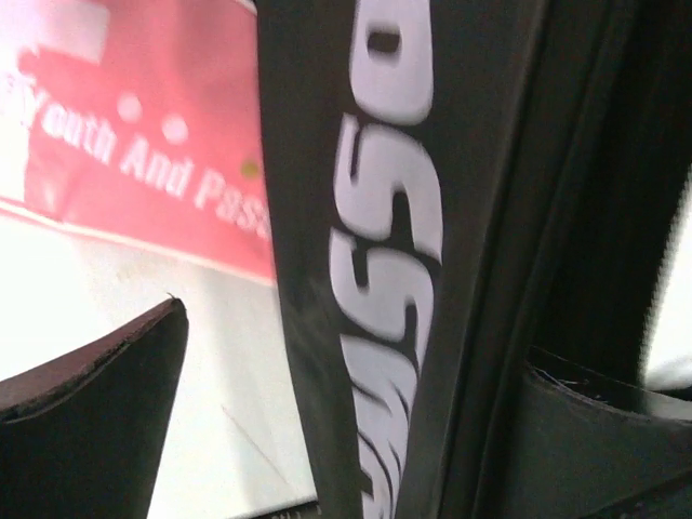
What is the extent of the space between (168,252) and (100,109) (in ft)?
0.244

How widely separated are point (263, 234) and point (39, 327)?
0.144m

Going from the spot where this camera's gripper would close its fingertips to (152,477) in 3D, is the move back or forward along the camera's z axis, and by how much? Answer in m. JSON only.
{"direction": "back", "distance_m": 0.027}

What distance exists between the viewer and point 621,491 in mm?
66

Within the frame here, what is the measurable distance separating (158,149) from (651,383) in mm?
311

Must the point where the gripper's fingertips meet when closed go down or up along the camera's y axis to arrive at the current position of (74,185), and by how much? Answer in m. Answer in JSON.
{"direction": "up", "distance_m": 0.054}

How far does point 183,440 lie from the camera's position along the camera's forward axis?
0.269m

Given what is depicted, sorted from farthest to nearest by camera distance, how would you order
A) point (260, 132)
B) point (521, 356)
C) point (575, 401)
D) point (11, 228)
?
point (11, 228) > point (260, 132) > point (521, 356) > point (575, 401)

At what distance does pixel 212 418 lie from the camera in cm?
26.9

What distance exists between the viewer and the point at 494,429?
4.26 inches

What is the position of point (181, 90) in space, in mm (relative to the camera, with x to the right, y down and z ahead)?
(-76, -78, 210)

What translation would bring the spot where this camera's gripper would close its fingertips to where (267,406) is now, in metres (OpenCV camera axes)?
(-0.034, 0.068, 0.121)

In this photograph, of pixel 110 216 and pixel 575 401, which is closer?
pixel 575 401

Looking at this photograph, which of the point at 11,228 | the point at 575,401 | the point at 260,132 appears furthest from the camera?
the point at 11,228

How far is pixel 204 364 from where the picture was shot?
0.263 metres

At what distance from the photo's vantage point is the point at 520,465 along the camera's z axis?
96 millimetres

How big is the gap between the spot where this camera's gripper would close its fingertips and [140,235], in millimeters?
121

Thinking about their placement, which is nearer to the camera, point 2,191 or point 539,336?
point 539,336

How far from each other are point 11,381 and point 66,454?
1.9 centimetres

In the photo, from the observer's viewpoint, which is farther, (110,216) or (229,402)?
(229,402)

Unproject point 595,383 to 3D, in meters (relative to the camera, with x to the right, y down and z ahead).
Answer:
(0.046, 0.023, 0.088)

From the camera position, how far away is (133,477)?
108 mm

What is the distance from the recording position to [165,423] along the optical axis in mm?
131

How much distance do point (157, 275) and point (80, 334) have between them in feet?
0.186

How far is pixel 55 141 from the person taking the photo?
21.4 cm

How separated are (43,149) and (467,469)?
0.748 ft

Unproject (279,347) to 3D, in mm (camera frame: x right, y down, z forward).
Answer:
(-39, 51, 265)
